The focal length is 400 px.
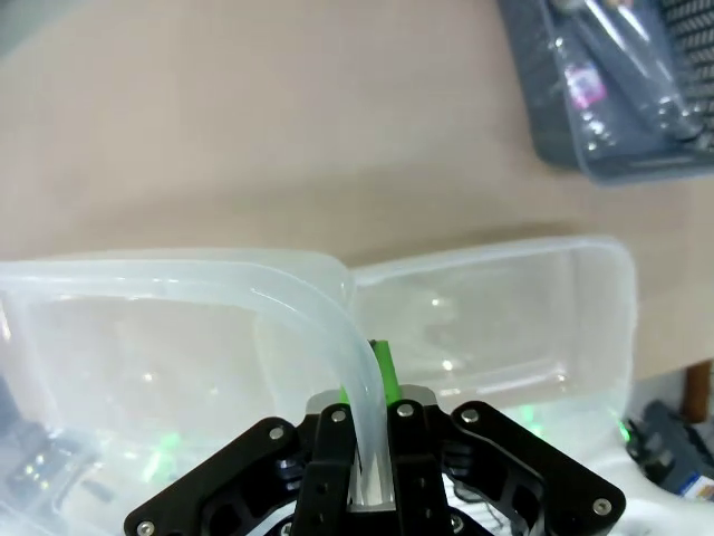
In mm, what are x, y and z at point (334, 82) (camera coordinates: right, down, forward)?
(-22, -182, 350)

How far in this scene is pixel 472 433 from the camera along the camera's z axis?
98mm

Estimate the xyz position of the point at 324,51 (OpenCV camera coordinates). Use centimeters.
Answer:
(-3.2, -21.2, 34.2)

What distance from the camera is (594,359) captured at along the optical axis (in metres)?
0.40

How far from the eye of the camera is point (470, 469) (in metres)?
0.10

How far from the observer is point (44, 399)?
0.52 meters

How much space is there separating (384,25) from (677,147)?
1.078 ft

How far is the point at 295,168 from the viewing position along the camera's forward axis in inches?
14.88

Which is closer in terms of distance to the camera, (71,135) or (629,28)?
(629,28)

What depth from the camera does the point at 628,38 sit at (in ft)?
0.97

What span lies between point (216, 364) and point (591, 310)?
1.376 feet

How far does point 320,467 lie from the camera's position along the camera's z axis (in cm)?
8.9

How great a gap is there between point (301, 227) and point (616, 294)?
345 millimetres

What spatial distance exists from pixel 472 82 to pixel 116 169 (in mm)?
391

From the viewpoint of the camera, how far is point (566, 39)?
0.31 meters

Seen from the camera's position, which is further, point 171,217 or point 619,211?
point 171,217

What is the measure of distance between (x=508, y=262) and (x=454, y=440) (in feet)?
1.03

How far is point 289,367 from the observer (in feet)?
1.34

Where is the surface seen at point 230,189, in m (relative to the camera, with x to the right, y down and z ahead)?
(-0.129, -0.088, 0.390)

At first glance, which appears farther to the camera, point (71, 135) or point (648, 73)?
point (71, 135)

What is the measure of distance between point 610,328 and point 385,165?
0.31 meters
